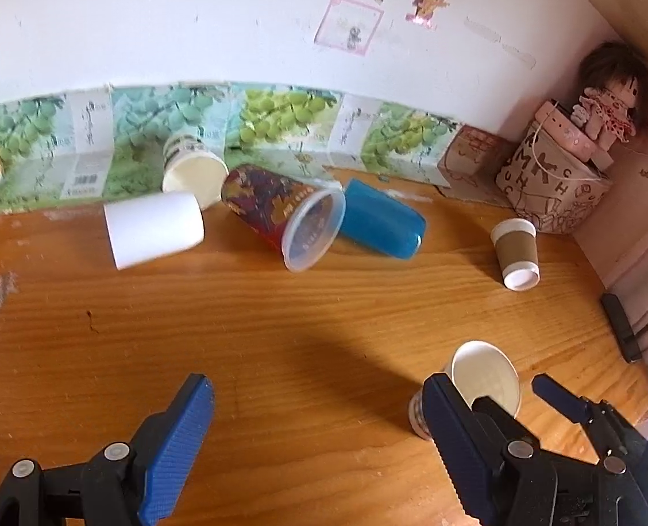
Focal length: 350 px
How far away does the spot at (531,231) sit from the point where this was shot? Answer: 0.45m
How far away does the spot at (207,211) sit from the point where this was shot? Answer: 0.39m
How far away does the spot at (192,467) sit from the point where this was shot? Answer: 0.22m
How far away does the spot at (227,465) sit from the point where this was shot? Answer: 0.23m
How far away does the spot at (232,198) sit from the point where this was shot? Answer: 0.36m
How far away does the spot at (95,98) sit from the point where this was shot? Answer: 0.34m
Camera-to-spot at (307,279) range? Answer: 0.36m
